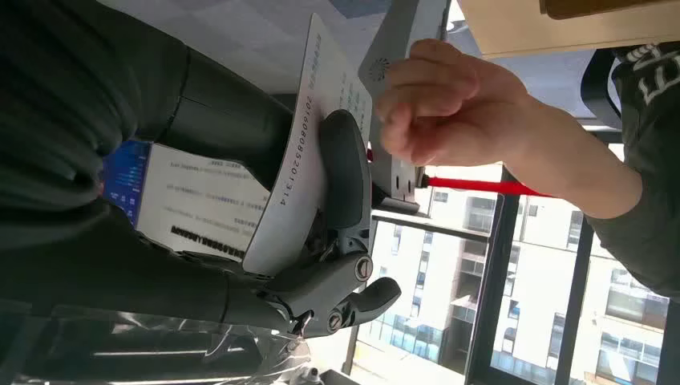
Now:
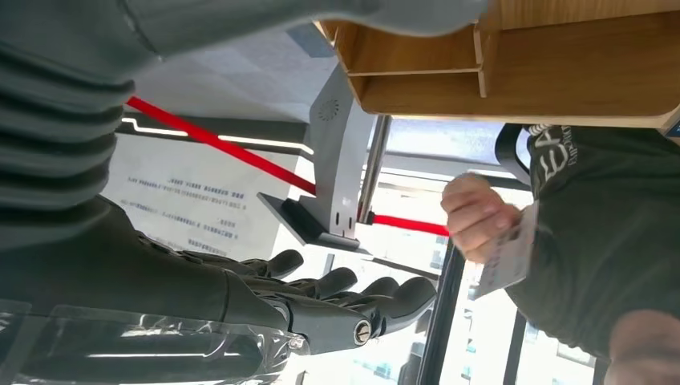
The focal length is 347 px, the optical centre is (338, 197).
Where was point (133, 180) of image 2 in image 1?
[175, 165]
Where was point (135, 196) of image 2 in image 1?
[179, 180]
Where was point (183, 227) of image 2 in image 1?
[227, 207]
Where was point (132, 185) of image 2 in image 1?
[175, 170]
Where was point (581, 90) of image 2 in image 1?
out of view
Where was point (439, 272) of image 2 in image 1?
[488, 234]
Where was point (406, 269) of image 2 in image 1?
[455, 233]
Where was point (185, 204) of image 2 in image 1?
[227, 184]
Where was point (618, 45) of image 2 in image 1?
out of view
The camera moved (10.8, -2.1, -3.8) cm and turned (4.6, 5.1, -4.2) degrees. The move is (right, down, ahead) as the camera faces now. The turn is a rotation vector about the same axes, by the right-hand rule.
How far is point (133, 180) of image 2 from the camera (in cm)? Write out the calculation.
Match in image 1: (175, 165)
Lens distortion: small
Corrected for the turn = (175, 165) rotated by (-4.6, -5.1, 4.2) degrees = (139, 179)
Disparity in x = 139 - 133 = 6 px, too small to triangulate
Depth: about 437.6 cm
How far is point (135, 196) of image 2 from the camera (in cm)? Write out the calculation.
Match in image 1: (179, 180)
Lens distortion: small
Corrected for the turn = (179, 180) rotated by (-4.6, -5.1, 4.2) degrees = (141, 194)
Disparity in x = 141 - 135 = 6 px, too small to triangulate
Depth: about 429.1 cm
